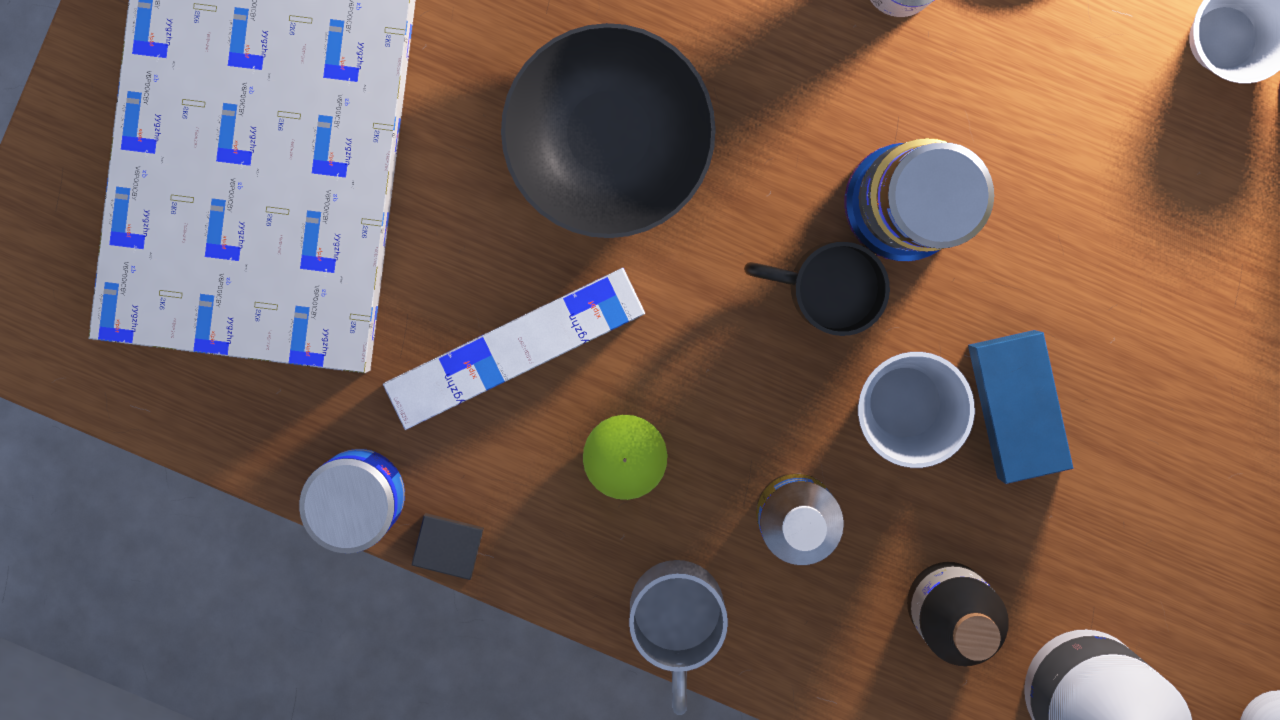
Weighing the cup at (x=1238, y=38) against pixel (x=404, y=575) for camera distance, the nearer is the cup at (x=1238, y=38).
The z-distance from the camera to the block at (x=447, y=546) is 8.6 ft.
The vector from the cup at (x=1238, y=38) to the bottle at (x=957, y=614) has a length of 1.6 ft.
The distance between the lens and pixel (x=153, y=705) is 11.7 ft.
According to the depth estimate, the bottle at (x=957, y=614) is 8.0 ft from the camera.
